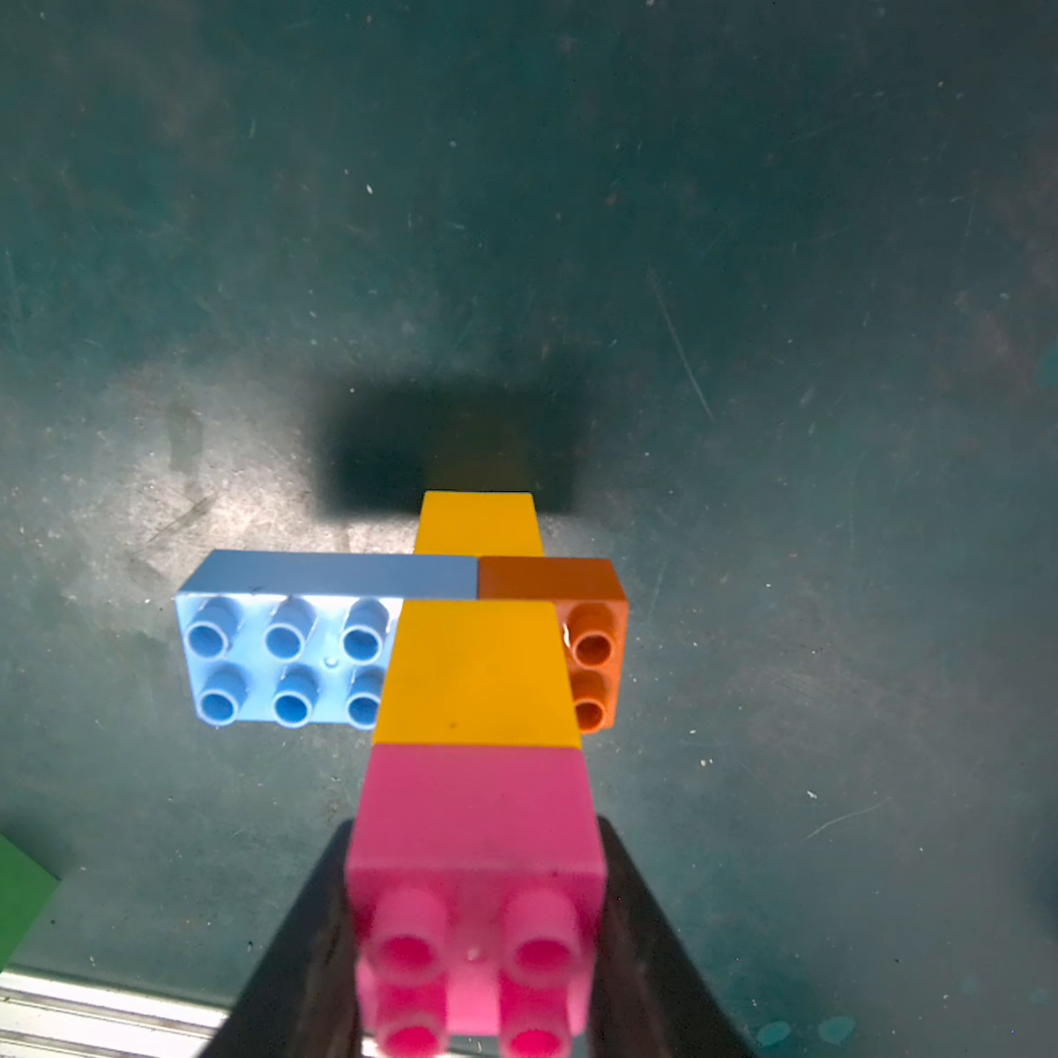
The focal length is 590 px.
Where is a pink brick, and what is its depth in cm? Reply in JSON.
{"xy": [476, 846], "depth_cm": 7.1}
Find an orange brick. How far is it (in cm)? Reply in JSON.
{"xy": [570, 582], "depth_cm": 12.2}
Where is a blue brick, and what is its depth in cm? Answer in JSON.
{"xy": [288, 622], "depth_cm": 11.8}
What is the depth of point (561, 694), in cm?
9.3
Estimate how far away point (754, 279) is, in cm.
15.4
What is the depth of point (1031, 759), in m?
0.212
